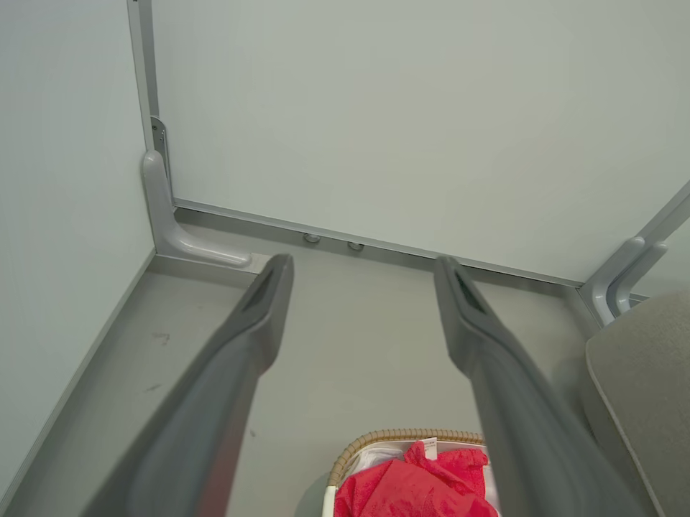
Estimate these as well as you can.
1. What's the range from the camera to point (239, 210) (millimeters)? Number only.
678
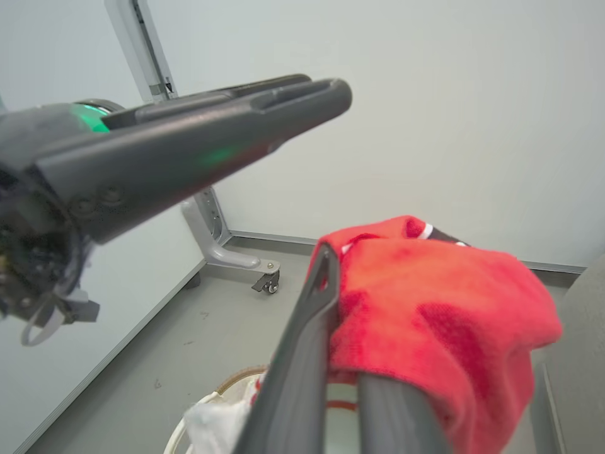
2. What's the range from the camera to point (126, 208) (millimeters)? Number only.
87
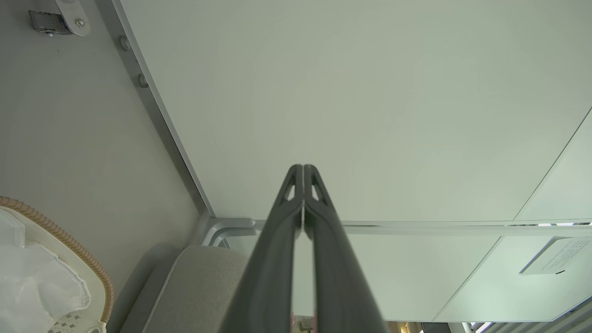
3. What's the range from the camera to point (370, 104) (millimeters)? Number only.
548
